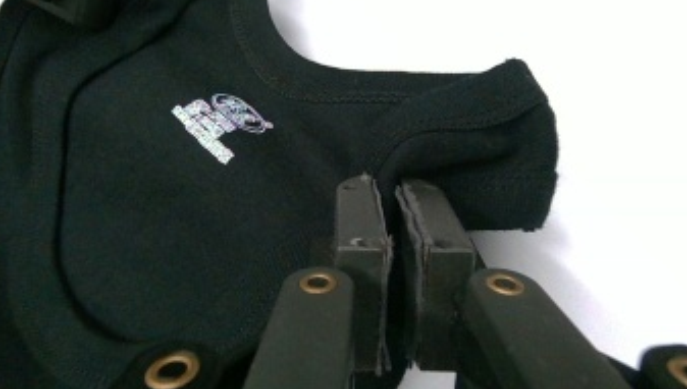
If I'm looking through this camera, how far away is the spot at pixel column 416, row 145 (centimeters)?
9.4cm
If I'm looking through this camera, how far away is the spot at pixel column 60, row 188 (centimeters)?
14.5cm
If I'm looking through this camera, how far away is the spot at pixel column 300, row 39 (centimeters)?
20.7cm
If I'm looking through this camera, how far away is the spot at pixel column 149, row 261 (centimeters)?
11.7cm
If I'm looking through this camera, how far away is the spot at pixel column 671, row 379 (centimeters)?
5.3cm
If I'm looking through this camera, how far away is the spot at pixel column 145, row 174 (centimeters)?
13.0cm
